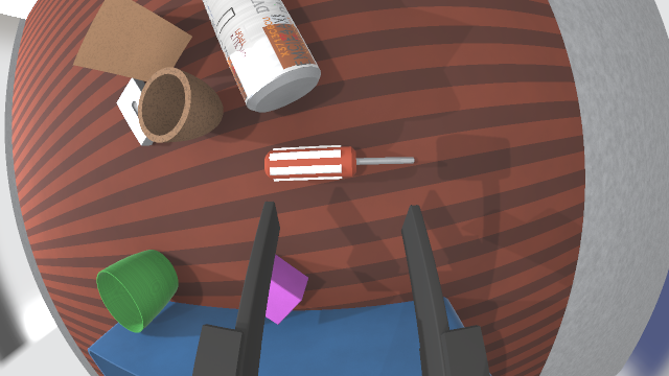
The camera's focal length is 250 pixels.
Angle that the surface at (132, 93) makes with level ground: 0 deg
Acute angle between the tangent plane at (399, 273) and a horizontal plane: 0 deg
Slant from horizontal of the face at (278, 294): 1 deg
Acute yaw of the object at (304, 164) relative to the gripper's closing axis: 4 deg
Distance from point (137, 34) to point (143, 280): 202 mm
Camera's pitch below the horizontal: 80 deg
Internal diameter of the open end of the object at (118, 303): 64 mm
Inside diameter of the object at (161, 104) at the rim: 40 mm
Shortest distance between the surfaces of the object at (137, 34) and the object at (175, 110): 39 mm
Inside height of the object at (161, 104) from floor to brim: 56 mm
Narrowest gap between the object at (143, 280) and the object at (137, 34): 161 mm
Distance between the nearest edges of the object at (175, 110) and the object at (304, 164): 47 mm
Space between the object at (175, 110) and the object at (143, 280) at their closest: 124 mm
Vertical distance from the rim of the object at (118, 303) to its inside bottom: 66 mm
